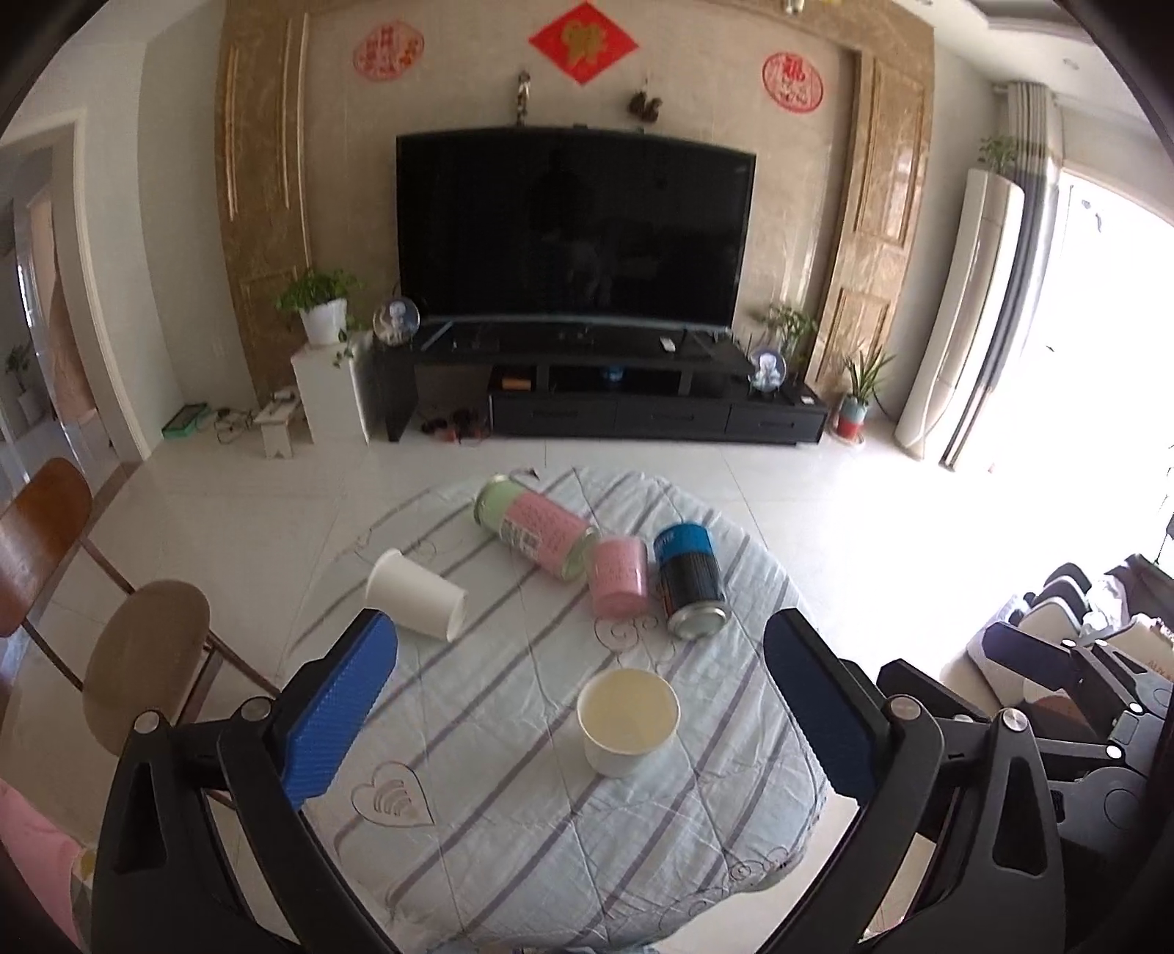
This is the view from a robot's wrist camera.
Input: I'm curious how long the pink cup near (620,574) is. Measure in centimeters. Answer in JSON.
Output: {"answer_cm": 9.0}
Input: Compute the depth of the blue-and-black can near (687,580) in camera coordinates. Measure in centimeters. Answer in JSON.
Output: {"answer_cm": 42.0}
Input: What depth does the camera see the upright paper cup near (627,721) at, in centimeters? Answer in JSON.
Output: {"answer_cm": 28.3}
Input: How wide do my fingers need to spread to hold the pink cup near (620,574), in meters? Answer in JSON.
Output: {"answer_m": 0.062}
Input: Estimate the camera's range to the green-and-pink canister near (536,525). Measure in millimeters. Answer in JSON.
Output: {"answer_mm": 466}
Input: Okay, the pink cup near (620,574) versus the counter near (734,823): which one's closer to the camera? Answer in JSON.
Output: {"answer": "counter"}
